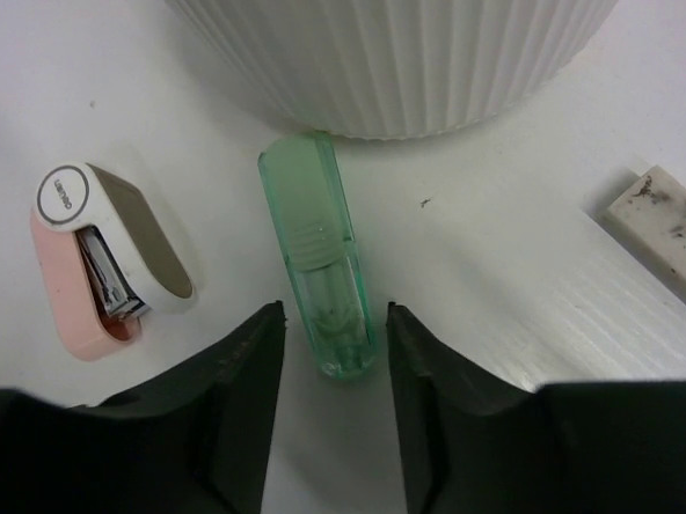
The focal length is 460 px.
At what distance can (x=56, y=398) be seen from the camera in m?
0.170

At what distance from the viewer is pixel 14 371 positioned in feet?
0.575

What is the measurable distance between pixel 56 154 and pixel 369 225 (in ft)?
0.443

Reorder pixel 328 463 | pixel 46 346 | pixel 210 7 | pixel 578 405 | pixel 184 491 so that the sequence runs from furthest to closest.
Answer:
pixel 46 346 > pixel 328 463 > pixel 210 7 > pixel 184 491 > pixel 578 405

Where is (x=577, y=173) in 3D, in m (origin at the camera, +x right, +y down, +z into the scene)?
(0.078, -0.028, 0.148)

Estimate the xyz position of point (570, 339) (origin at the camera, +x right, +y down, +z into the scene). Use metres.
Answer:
(0.071, 0.026, 0.139)

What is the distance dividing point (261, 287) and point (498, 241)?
0.273 feet

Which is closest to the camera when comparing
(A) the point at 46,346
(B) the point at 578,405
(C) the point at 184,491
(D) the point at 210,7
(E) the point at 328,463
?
(B) the point at 578,405

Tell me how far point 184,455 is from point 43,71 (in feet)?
0.657

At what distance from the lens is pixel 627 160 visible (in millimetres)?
145

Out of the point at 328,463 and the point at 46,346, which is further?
the point at 46,346

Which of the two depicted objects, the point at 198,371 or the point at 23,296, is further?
the point at 23,296

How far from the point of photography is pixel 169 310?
0.151 meters

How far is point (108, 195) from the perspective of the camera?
0.502 feet

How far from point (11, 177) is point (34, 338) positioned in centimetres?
6.9

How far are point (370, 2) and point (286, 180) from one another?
0.277ft

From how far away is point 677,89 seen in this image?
0.480 ft

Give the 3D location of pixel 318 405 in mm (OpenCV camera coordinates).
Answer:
(-8, 50, 151)

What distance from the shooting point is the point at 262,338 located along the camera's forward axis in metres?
0.122

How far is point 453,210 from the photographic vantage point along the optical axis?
0.154 metres

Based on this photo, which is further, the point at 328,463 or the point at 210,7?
the point at 328,463

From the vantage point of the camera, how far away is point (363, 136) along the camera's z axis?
0.139 metres

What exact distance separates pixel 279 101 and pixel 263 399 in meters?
0.084
